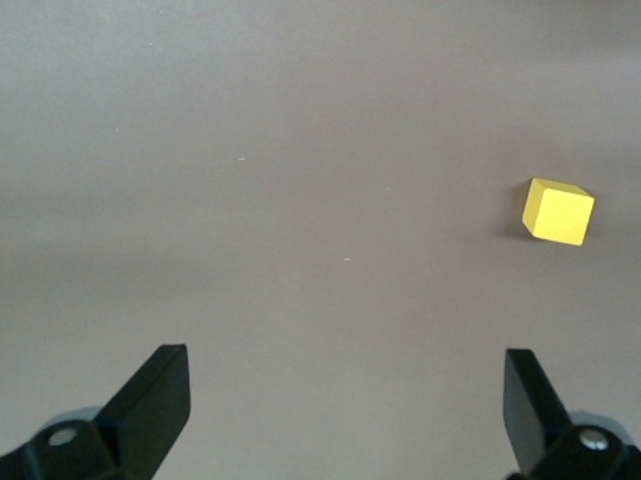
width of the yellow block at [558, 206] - 0.062 m
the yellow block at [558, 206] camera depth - 0.510 m
